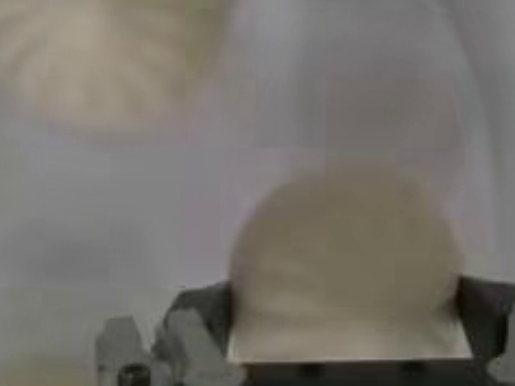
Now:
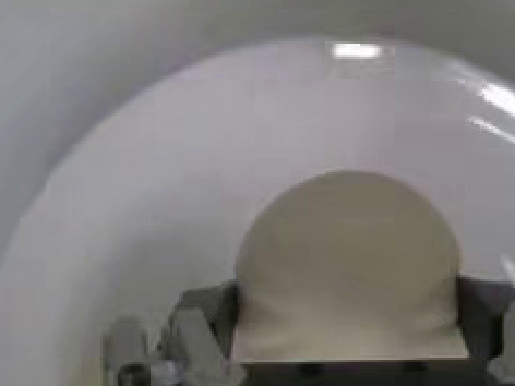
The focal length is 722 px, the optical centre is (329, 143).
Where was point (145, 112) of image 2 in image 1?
out of view
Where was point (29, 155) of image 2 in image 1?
out of view
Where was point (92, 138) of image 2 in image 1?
out of view
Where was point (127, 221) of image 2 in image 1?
out of view
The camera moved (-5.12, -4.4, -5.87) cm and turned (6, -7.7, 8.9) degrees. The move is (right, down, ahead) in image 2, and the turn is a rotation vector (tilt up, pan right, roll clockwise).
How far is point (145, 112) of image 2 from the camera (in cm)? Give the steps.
Match in image 1: out of view, so can't triangulate
Depth ≈ 31.7 cm
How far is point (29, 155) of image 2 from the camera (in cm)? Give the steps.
Match in image 1: out of view, so can't triangulate
Depth ≈ 33.6 cm
